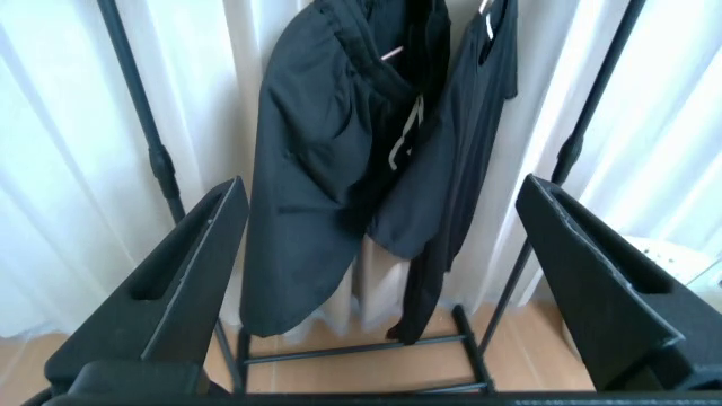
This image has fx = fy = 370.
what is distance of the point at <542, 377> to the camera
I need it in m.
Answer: The depth is 1.175 m.
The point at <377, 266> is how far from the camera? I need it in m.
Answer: 1.112 m from the camera.
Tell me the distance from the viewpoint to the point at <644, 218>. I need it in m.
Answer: Roughly 1.040 m.
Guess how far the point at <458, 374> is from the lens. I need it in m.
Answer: The depth is 1.165 m.
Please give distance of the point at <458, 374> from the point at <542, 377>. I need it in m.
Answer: Best guess: 0.276 m.
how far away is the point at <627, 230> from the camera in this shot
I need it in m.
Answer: Looks like 1.070 m.
